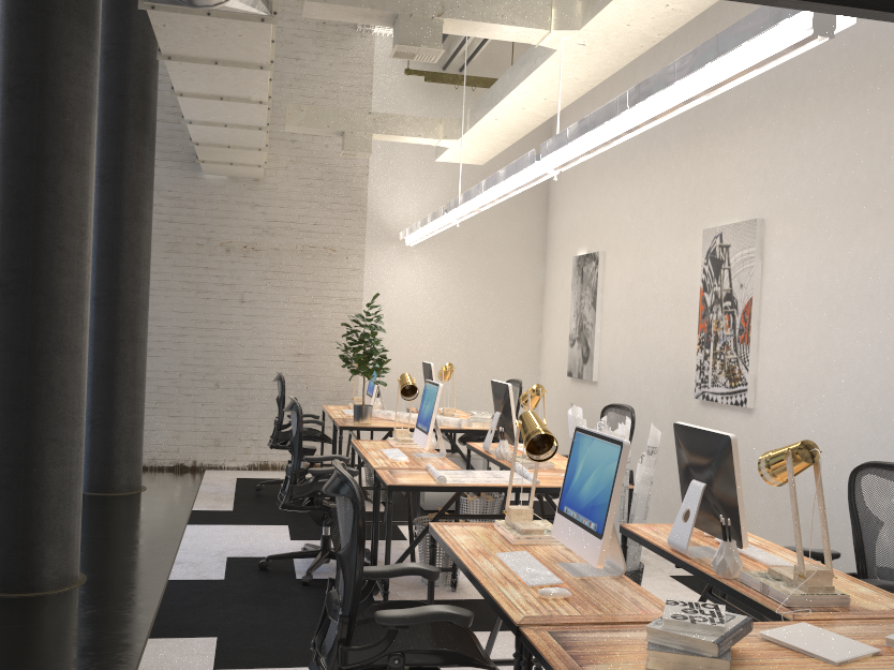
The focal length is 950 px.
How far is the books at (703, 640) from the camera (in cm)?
244.3
